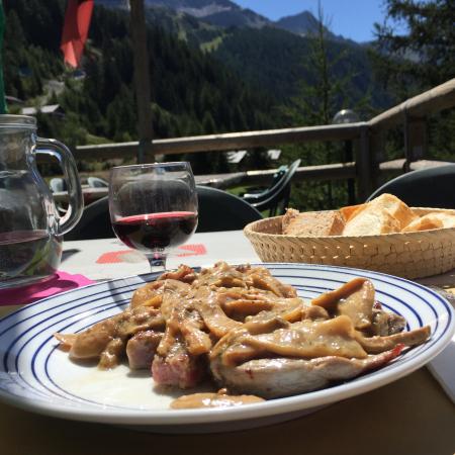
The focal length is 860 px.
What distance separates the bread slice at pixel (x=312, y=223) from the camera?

30.2 in.

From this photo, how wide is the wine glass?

2.9 in.

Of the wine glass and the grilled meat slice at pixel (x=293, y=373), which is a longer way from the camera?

The wine glass.

